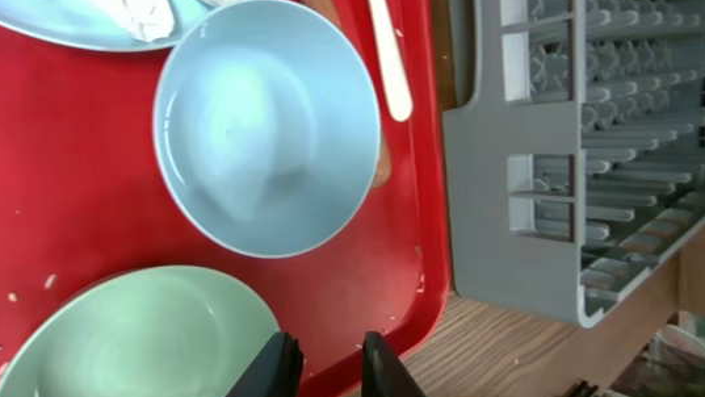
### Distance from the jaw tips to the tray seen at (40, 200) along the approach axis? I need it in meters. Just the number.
0.094

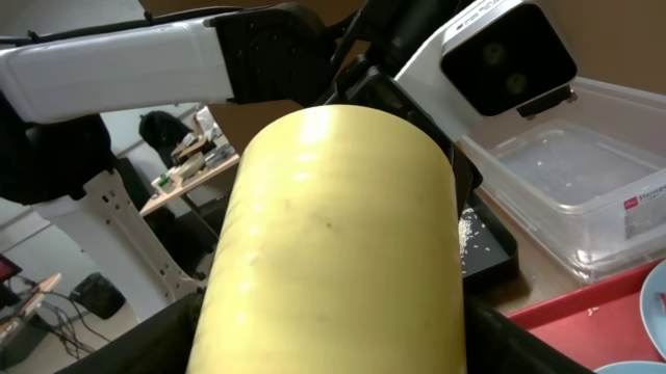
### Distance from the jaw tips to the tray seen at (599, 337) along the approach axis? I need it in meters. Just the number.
0.158

